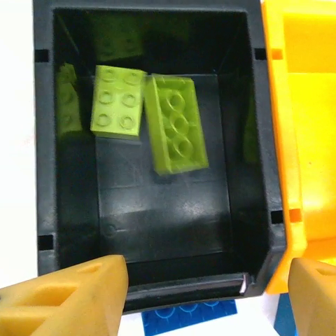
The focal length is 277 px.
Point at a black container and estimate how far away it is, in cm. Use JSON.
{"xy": [45, 140], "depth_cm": 12.9}
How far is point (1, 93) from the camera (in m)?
0.201
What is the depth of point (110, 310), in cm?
8.0
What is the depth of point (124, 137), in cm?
20.2
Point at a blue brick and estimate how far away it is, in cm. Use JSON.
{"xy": [190, 318], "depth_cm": 18.6}
